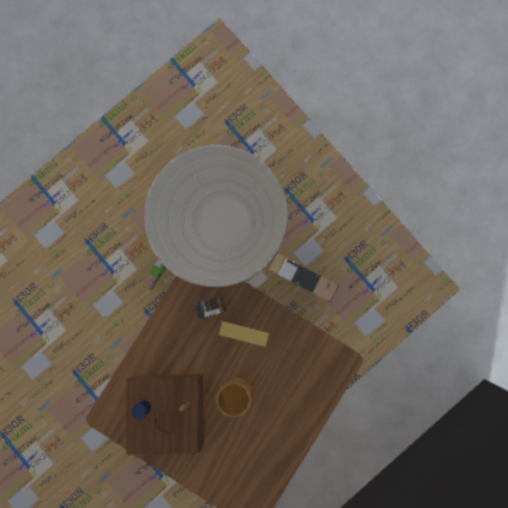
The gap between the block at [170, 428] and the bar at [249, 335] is 2.8 in.
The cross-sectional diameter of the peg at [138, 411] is 0.9 in.
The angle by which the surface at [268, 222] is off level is 54°.
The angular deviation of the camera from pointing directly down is 7°.
